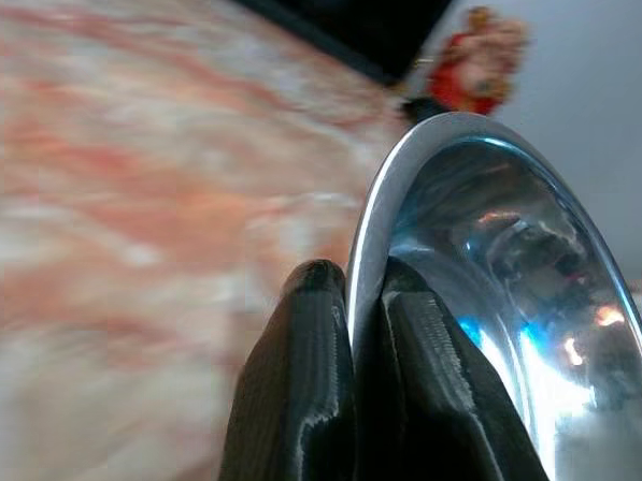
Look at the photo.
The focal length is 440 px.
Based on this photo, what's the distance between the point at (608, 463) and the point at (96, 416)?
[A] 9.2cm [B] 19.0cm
B
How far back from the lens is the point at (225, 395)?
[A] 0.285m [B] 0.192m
B
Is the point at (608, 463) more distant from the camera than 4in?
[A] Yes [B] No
A
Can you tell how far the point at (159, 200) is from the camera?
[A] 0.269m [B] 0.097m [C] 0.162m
A
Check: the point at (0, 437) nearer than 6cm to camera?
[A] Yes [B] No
B
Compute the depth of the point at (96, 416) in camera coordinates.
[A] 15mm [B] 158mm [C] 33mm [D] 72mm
B
